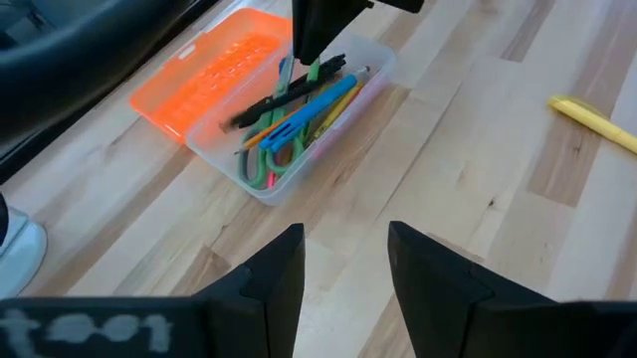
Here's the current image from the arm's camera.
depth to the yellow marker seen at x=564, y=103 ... 30 centimeters.
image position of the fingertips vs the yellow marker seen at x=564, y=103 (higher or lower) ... Lower.
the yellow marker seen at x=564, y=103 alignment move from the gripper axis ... Right by 22 centimeters / up by 2 centimeters.
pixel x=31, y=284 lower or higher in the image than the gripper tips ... Lower.
